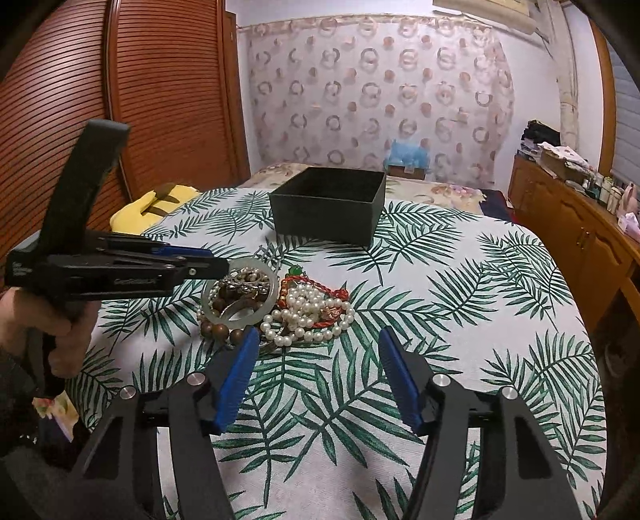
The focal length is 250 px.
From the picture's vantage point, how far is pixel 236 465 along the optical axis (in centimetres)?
11.1

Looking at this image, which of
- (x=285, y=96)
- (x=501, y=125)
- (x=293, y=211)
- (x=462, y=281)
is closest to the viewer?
(x=462, y=281)

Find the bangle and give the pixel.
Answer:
(239, 291)

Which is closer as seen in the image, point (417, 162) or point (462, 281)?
point (462, 281)

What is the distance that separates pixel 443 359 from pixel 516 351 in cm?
7.7

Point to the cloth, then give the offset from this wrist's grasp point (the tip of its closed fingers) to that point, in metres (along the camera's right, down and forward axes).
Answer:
(459, 320), offset (0.125, 0.008, 0.063)

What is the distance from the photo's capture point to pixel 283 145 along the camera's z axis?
211.8 cm

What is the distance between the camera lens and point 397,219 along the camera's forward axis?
1.115 ft

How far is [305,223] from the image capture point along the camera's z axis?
29.8cm

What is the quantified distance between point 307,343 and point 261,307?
4.6cm

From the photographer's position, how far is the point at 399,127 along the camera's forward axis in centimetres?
172.7

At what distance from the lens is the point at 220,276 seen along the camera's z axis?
195 millimetres

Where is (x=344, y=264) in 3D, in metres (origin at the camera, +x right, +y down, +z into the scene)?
(0.027, -0.006, 0.266)

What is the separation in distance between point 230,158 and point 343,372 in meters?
1.434

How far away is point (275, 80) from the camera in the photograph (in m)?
1.715

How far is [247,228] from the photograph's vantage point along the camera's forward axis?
0.346m

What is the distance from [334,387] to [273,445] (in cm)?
5.9

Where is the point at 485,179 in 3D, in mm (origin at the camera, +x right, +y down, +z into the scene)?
(1427, -782, 1658)

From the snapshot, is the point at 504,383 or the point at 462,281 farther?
the point at 462,281
